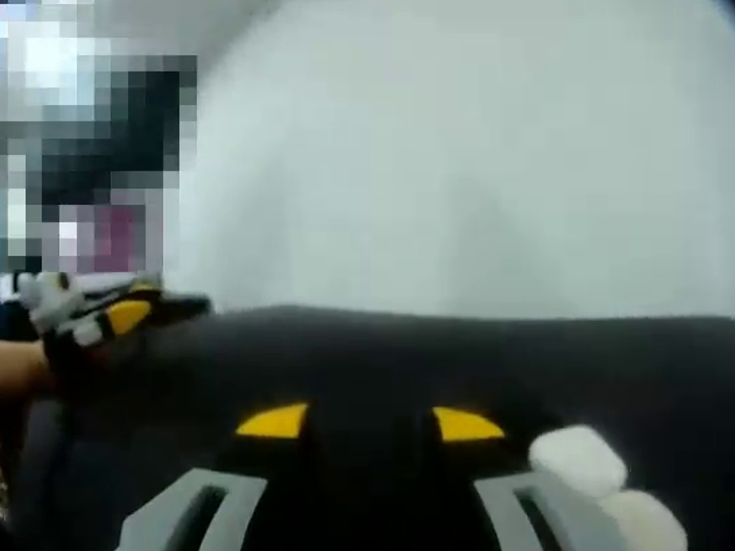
1. How far is it from the surface at (367, 63) over to the surface at (495, 309)?
a. 47.7 cm b. 111.5 cm c. 170.5 cm d. 73.0 cm
d
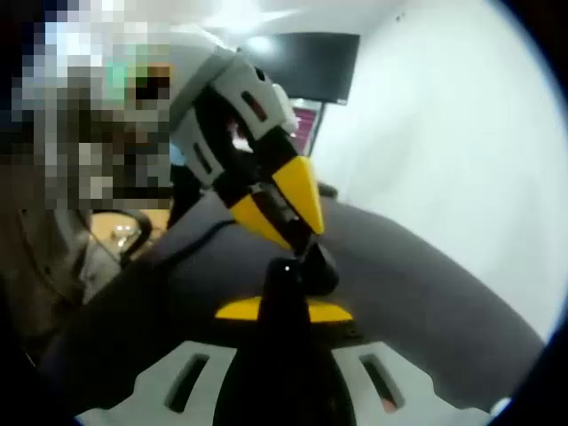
2. How far is it from the surface at (201, 289) over to the surface at (282, 150)?
a. 5.2 cm b. 24.3 cm c. 52.4 cm d. 11.3 cm
d
